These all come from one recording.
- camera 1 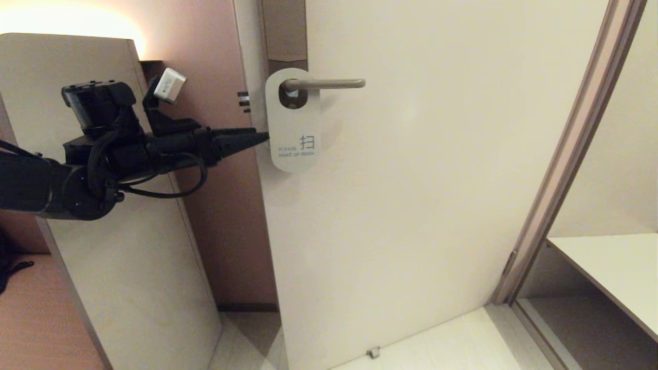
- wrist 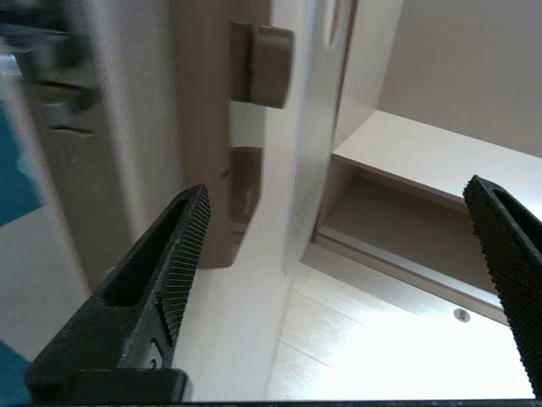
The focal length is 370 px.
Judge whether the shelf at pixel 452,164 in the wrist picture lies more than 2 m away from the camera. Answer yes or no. No
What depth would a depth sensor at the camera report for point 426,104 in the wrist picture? About 1.321 m
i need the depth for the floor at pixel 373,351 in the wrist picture About 1.061 m
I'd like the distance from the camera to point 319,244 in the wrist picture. About 1.385 m
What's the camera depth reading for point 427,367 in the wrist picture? About 1.020 m
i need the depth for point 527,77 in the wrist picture About 1.106 m
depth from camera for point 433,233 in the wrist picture About 1.393 m
